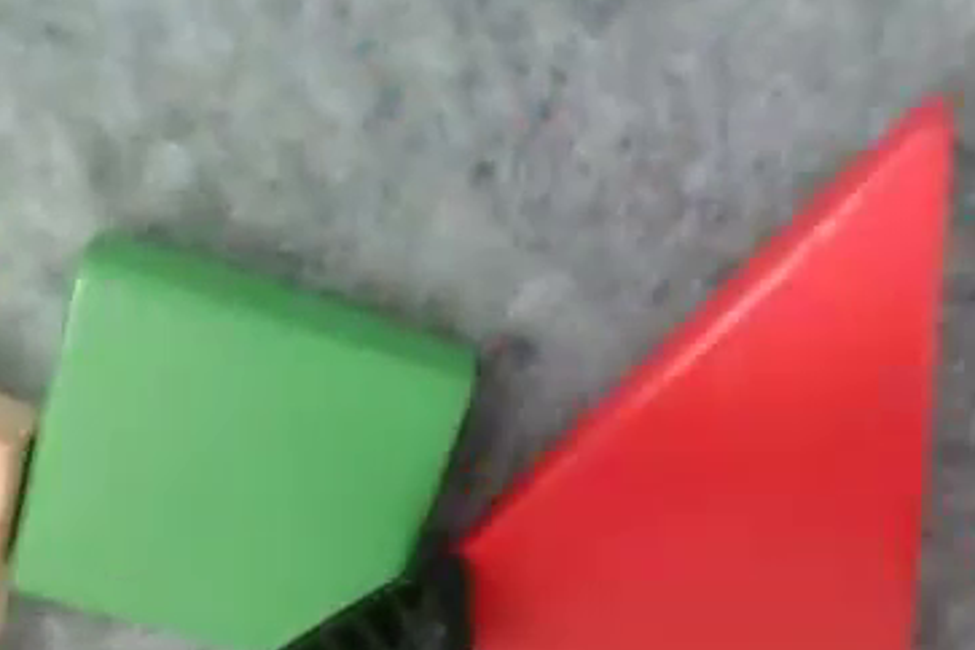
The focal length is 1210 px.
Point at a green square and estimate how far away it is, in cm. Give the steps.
Pixel: (240, 447)
Edge pixels: (42, 405), (428, 512)
Span in the image = sqrt((428 - 42)**2 + (512 - 405)**2) = 401 px
Physical span ~ 3.6 cm
Depth = focal length * physical span / span in the image = 1210 * 3.6 / 401 = 10.9 cm
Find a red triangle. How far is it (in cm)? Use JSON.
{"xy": [748, 543], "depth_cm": 11.5}
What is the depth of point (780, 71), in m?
0.11
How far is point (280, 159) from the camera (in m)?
0.11
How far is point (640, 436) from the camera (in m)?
0.11
